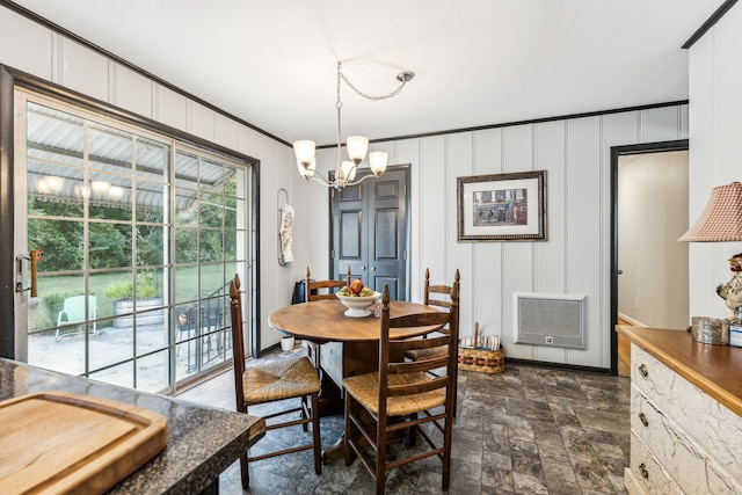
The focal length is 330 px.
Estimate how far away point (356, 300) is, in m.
2.205
